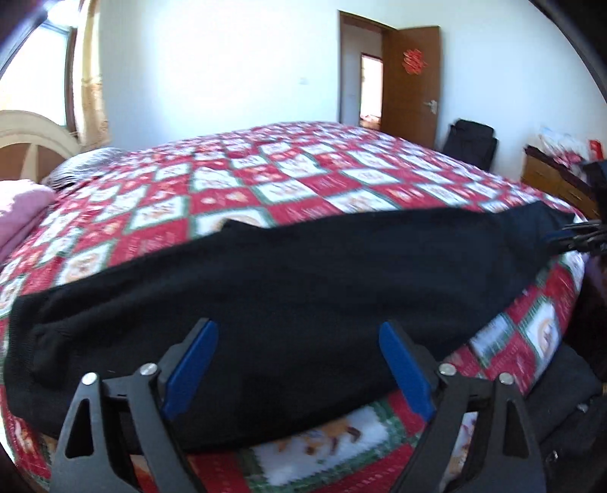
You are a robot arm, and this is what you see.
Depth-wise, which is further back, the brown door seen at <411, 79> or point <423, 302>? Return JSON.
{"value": "brown door seen at <411, 79>"}
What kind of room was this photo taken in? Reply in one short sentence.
It was taken in a bedroom.
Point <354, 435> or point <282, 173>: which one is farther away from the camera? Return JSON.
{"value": "point <282, 173>"}
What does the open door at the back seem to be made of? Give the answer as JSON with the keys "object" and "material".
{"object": "open door", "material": "wood"}
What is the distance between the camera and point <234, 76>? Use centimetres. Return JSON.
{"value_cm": 168}
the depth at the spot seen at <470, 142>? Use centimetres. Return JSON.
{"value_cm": 157}
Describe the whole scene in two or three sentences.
A piece of black fabric is spread out over a red, white and green patterned cover, with two dark gripper fingers with blue pads in front of it. Pillows and a curved headboard are on the left, near a window with a patterned curtain. Behind are pale walls, an open brown door with a red decoration, and a brown cabinet with things on top at the right.
